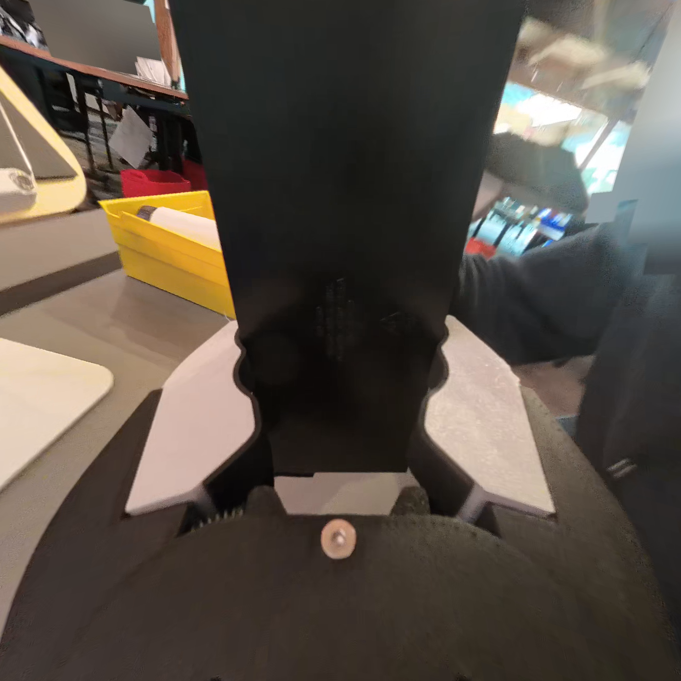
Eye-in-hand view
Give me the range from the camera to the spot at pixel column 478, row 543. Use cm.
around 4.8 cm

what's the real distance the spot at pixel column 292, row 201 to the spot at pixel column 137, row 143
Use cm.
around 378.0 cm

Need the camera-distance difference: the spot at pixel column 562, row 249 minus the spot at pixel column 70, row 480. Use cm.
around 13.1 cm

